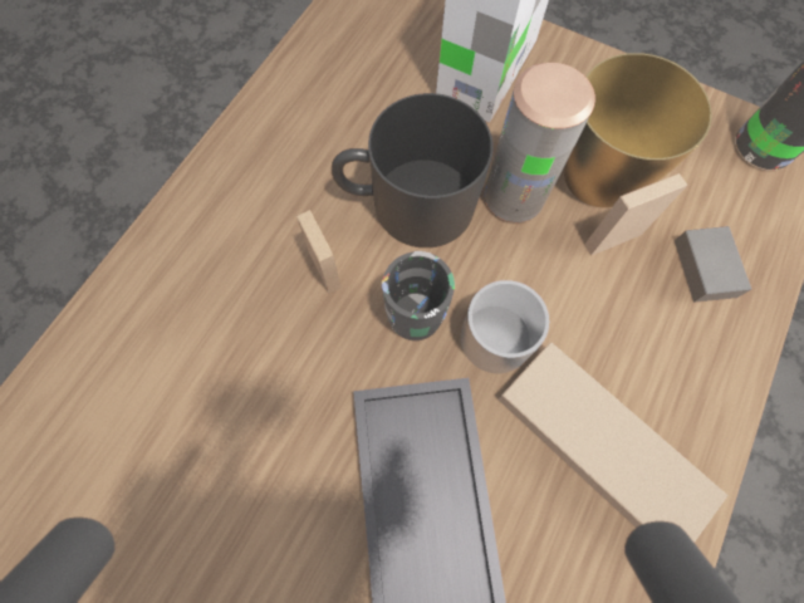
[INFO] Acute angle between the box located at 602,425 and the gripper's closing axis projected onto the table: 44 deg
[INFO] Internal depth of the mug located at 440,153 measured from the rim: 8.2 cm
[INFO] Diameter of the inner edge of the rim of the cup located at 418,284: 4.3 cm
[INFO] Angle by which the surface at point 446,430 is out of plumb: 90 deg
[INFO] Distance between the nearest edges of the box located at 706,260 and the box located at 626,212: 2.8 cm
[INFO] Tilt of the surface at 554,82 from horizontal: 0 deg
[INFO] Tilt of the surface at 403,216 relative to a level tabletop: 89 deg
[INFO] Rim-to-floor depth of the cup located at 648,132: 9.1 cm
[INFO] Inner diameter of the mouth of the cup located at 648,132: 9.4 cm
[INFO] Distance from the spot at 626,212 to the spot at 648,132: 11.9 cm
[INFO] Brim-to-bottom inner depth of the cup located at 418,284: 6.7 cm
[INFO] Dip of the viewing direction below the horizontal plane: 70 deg
